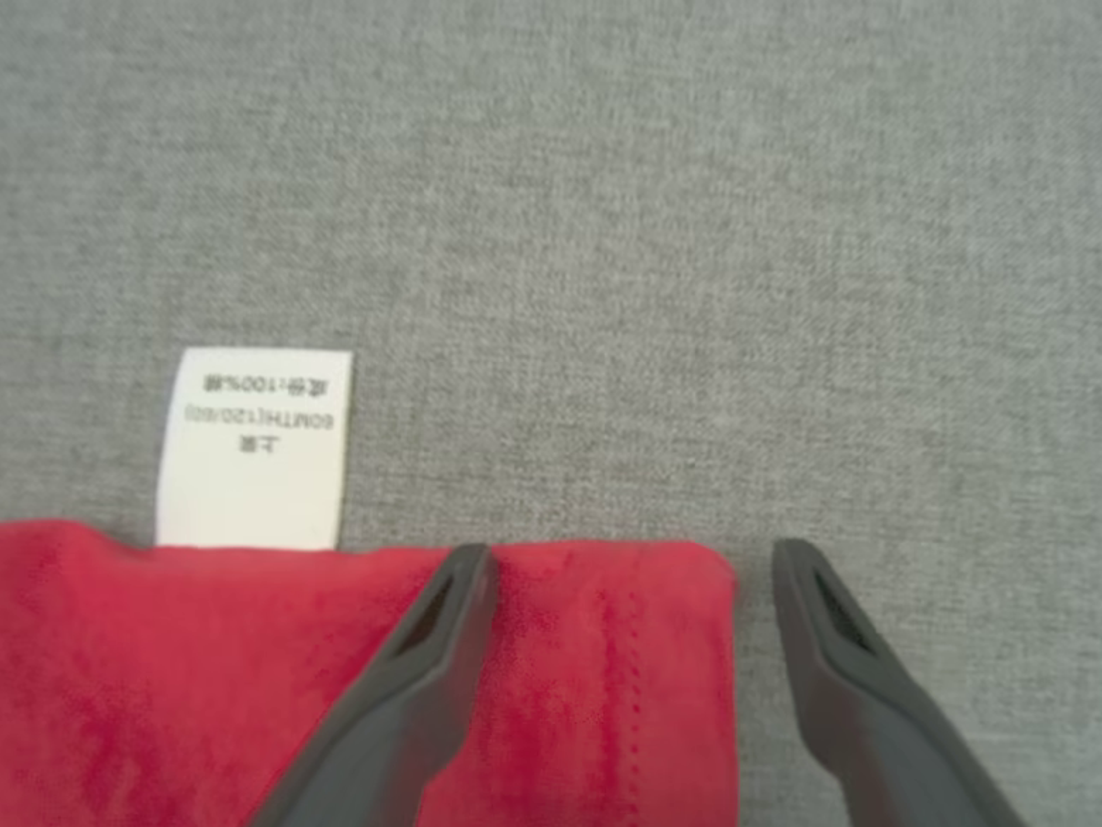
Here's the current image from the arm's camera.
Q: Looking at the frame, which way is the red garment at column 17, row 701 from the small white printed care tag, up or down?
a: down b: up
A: a
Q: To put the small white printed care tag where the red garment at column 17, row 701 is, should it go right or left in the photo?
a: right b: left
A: b
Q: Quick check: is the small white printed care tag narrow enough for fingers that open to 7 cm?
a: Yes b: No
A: a
